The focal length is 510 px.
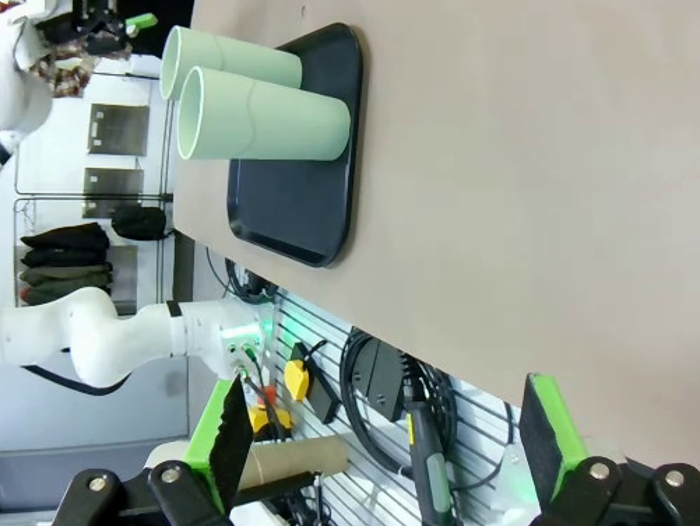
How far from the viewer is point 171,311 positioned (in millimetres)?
972

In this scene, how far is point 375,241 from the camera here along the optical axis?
0.472 meters

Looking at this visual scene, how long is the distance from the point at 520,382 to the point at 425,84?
0.830 ft

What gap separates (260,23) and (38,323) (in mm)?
672

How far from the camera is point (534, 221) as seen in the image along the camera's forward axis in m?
0.324

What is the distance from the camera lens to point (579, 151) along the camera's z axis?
0.291 m

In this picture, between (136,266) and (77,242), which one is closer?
(77,242)

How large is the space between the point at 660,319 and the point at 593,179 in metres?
0.095

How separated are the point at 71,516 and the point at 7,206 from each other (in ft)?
14.353

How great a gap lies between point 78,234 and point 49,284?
0.476m

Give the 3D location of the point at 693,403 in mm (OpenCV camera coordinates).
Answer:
(190, 80, 229)

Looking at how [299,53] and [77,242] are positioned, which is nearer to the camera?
[299,53]

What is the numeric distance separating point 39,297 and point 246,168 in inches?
146.82

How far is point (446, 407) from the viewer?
1.951 ft

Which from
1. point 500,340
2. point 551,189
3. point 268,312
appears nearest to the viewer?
point 551,189

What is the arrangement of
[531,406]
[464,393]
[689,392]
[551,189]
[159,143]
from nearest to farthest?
[531,406], [689,392], [551,189], [464,393], [159,143]

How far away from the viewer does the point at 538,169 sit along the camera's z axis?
0.319 meters

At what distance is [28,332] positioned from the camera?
32.11 inches

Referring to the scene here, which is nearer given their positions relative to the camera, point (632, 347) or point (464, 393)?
point (632, 347)

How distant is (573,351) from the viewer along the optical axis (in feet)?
0.982

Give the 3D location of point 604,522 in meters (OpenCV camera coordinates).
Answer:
(0.053, 0.056, 0.088)

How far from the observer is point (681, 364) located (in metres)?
0.237

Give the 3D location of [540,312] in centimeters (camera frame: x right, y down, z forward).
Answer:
(12.7, 3.4, 32.2)
